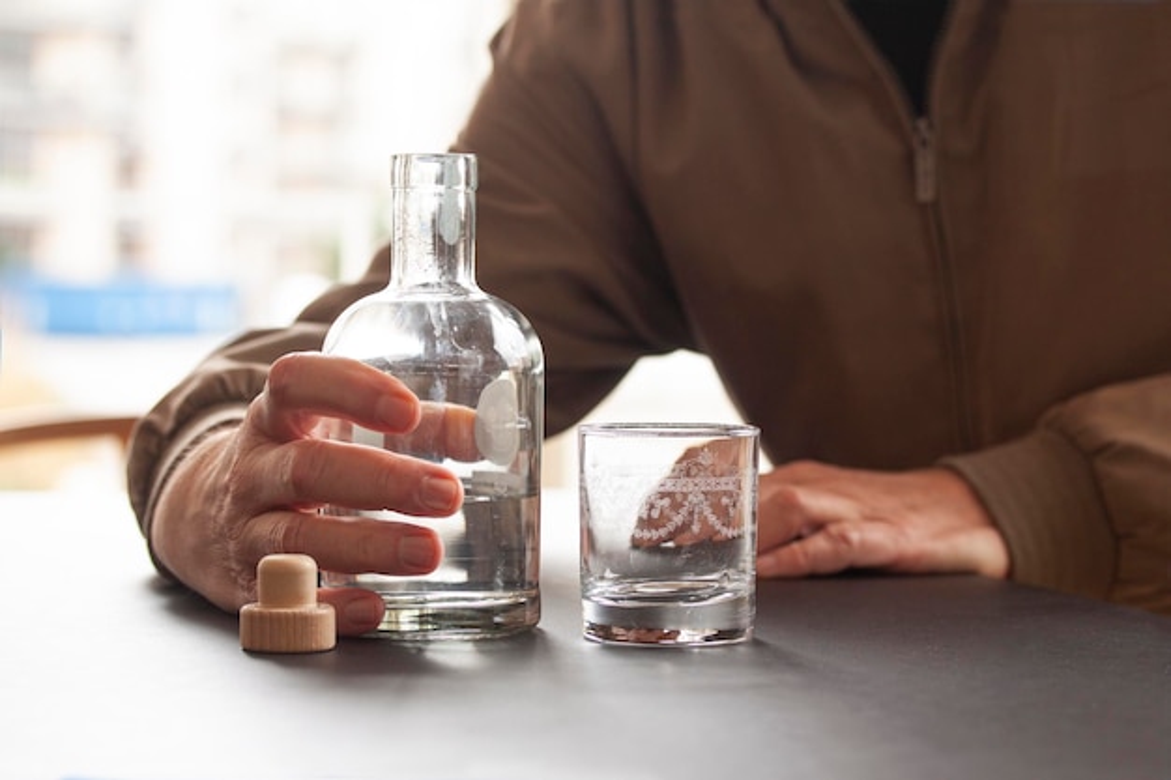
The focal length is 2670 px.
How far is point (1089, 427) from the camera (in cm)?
143.4
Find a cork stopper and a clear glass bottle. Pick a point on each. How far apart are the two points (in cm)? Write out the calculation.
Cork stopper: pixel (287, 608), depth ≈ 104.3 cm
Clear glass bottle: pixel (451, 386), depth ≈ 106.4 cm
Difference in the image plane ≈ 10.8 cm
Depth difference = 106.4 − 104.3 = 2.1 cm
Straight-line distance = √(difference in the image plane² + depth difference²) = √(10.8² + 2.1²) = 11.0 cm
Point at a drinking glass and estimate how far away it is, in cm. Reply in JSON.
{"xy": [668, 532], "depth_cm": 104.3}
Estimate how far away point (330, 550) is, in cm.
106.6
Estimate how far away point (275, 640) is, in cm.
103.7
